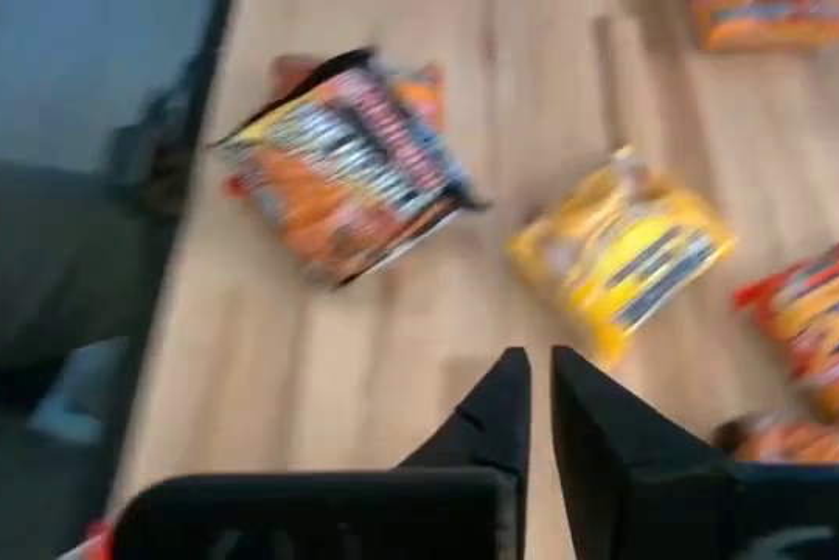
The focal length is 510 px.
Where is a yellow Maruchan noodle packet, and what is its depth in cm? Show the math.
Pixel: (633, 235)
Edges: (573, 193), (667, 299)
Size in the image = √((667 - 573)² + (299 - 193)²) = 142 px
True size ≈ 9.6 cm
Depth = focal length · true size / size in the image = 510 · 9.6 / 142 = 34.5 cm
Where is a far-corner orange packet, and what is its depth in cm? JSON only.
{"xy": [740, 24], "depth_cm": 43.3}
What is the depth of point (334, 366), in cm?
32.7
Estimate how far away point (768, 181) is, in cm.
41.3
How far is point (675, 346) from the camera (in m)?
0.35
